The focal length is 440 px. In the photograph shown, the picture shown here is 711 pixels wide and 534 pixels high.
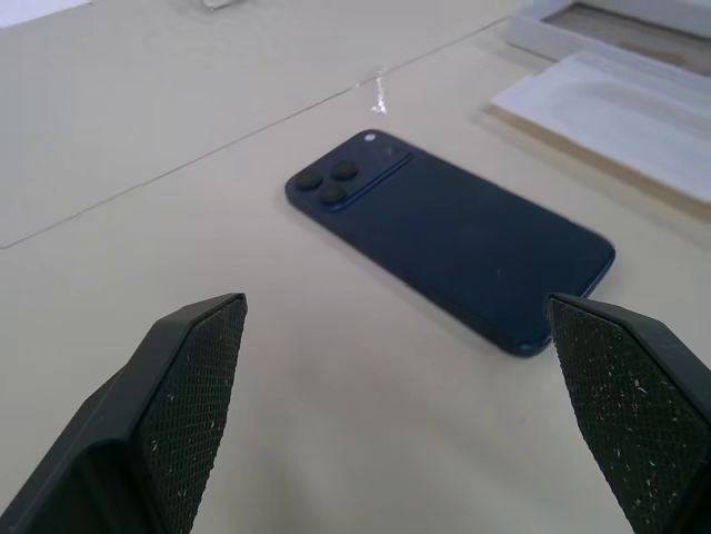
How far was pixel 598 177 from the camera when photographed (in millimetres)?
236

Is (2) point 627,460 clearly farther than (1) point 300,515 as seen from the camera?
No

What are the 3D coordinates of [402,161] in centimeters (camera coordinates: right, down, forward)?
(2.4, -5.8, 23.7)

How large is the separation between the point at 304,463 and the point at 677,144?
241 millimetres

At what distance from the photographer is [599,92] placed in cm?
26.4

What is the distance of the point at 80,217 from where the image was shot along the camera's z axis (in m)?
0.244

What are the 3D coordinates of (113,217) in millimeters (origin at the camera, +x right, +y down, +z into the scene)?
(-137, -28, 241)

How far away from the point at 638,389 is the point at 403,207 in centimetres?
15.4

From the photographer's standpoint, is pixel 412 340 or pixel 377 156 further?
pixel 377 156

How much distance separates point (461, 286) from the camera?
0.591 ft

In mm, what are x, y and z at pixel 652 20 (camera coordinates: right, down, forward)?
(221, -187, 325)

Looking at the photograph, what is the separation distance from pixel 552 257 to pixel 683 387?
132 millimetres

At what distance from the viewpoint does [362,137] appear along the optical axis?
254 mm

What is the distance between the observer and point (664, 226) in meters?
0.208

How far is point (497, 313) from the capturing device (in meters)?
0.170

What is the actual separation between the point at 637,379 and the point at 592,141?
20.4 centimetres

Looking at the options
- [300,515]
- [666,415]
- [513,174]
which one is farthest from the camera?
[513,174]

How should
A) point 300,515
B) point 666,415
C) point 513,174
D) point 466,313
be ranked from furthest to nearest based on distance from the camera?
1. point 513,174
2. point 466,313
3. point 300,515
4. point 666,415

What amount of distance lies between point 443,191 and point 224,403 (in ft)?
0.530

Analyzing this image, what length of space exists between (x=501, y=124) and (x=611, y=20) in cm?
16.4

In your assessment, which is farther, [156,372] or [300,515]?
[300,515]

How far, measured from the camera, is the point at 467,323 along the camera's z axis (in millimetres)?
175

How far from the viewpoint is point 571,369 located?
93 millimetres
